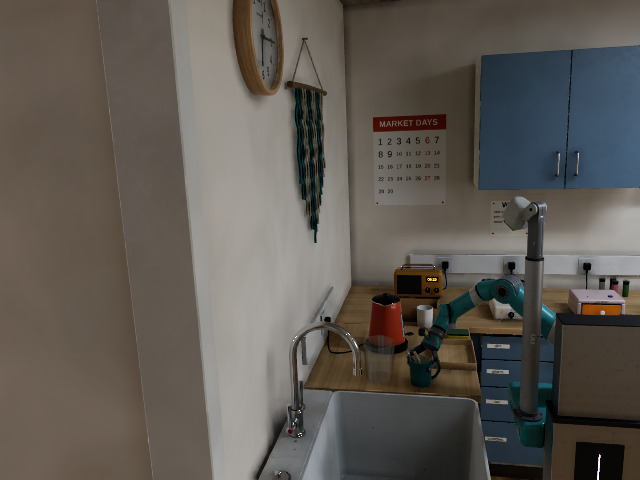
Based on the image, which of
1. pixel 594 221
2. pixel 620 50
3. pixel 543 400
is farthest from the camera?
pixel 594 221

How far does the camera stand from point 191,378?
109.9cm

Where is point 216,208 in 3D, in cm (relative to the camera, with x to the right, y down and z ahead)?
(-22.8, -6.9, 118.4)

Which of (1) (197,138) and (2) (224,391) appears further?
(2) (224,391)

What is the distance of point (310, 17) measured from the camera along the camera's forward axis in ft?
6.956

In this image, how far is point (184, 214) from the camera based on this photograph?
1.025m

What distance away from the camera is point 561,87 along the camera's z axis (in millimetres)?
2509

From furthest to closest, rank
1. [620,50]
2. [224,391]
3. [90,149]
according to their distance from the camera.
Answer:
[620,50]
[224,391]
[90,149]

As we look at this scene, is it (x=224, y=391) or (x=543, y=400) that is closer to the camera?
(x=224, y=391)

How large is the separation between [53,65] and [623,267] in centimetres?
288.1

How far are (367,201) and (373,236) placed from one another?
0.210 metres

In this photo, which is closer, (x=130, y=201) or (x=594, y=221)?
(x=130, y=201)

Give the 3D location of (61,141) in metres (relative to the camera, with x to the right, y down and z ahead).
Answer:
(-0.538, -0.205, 1.120)

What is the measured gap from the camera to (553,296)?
113.64 inches

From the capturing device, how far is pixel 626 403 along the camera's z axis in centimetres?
148.7

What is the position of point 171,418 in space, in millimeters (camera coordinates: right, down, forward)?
(-311, 374, 1129)

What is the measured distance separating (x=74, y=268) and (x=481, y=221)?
2.346 metres

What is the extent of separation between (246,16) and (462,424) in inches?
55.91

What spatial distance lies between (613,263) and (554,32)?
1.260 meters

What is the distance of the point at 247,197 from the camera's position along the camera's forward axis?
1.386 m

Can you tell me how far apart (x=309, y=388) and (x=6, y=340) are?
106.5 cm

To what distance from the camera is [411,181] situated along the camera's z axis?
3049 mm

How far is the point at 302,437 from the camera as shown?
1.604 metres
